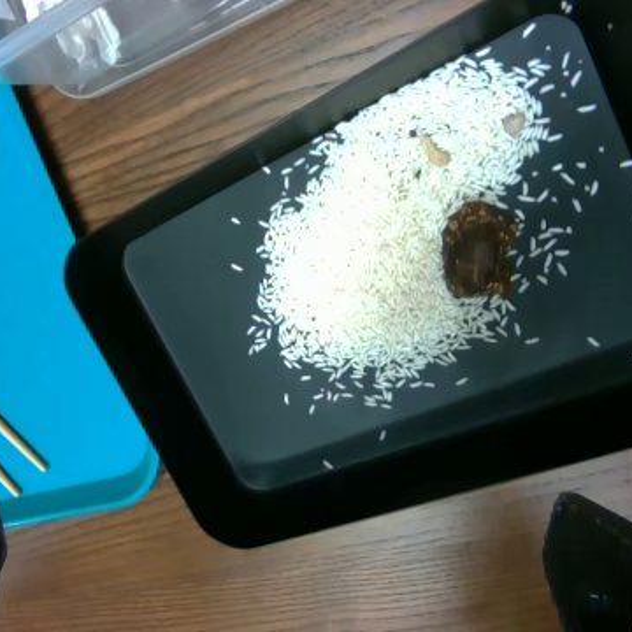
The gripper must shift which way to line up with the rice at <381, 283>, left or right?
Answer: right
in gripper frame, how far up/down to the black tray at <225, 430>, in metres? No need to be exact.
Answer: down 0.13
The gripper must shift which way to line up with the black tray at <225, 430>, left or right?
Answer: left
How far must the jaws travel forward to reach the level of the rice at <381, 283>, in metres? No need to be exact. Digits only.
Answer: 0.19
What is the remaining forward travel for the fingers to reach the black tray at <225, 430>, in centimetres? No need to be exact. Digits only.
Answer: 20
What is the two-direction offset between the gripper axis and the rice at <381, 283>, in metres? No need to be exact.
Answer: right 0.05 and down 0.03
